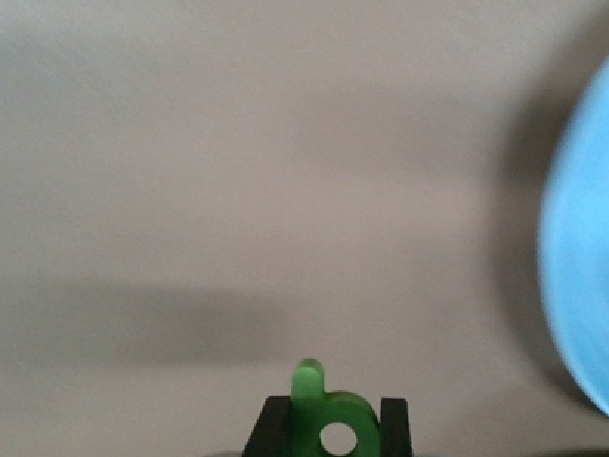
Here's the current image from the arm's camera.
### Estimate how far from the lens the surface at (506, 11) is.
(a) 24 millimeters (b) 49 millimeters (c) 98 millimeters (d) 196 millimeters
d

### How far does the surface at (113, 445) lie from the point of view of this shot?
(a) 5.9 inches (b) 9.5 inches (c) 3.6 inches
b

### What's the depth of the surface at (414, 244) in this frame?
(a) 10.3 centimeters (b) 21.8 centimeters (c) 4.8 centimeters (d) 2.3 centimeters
b

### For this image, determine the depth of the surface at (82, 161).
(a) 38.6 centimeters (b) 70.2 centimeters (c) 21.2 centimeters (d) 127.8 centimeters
c

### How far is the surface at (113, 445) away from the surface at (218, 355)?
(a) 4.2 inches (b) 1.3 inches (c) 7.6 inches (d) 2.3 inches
d

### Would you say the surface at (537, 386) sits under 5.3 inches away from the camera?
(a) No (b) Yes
a

